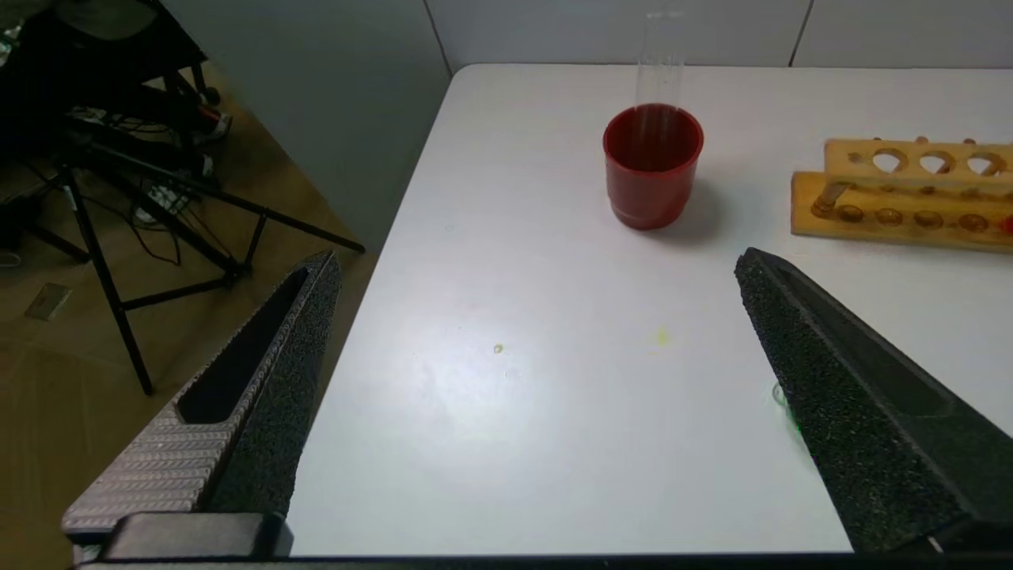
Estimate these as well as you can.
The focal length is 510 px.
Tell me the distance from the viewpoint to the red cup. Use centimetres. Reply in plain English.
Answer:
It's about 49.0 centimetres away.
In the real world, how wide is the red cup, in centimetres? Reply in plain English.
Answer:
Best guess: 7.0 centimetres.
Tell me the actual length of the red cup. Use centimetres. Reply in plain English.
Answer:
Roughly 10.9 centimetres.
